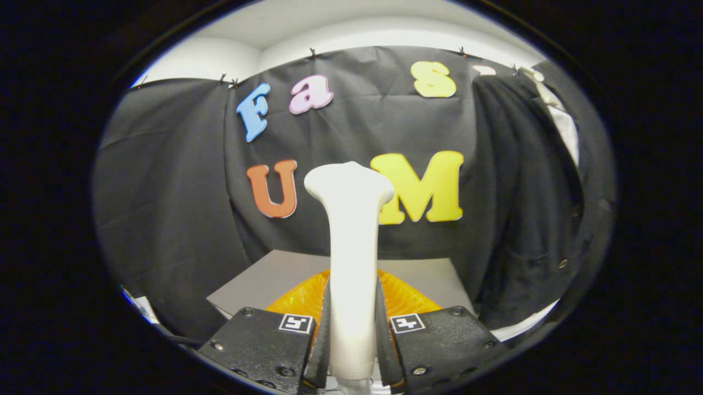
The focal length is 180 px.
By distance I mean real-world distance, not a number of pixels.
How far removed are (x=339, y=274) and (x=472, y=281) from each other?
31.6 centimetres

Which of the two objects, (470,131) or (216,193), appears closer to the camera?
(470,131)

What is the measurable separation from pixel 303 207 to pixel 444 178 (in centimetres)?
61.5

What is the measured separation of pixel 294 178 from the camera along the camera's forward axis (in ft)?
2.49

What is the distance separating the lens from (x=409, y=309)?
0.257ft

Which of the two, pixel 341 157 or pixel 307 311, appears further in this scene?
pixel 341 157

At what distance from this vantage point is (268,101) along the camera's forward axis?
0.69 m

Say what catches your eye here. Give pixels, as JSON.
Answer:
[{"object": "dark jacket", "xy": [522, 208]}, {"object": "white garment steamer", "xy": [350, 230]}]

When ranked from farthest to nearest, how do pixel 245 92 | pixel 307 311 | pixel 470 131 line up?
pixel 245 92, pixel 470 131, pixel 307 311

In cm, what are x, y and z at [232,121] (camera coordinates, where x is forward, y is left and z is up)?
(72.7, 71.6, 52.2)

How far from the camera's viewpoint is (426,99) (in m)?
0.57

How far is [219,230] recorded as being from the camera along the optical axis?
732 mm

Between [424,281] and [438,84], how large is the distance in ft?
2.69

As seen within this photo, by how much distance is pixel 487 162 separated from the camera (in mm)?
228

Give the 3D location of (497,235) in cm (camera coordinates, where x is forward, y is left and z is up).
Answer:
(21.9, -23.7, -6.8)

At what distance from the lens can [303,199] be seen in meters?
0.77

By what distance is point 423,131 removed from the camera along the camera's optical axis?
61.0 cm

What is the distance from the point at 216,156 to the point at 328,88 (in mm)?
713
